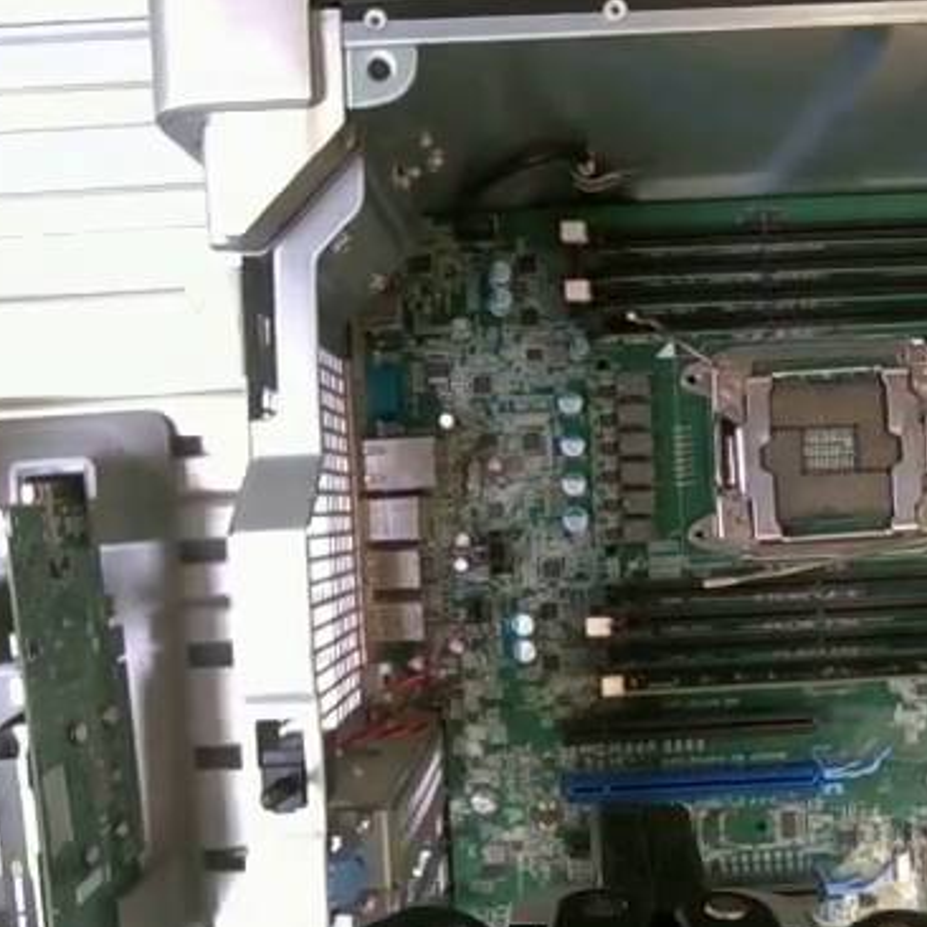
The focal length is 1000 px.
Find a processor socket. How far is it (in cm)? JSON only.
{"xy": [832, 429], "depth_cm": 35.4}
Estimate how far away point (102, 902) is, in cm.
33.0
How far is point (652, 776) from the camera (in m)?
0.358
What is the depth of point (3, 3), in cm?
37.3
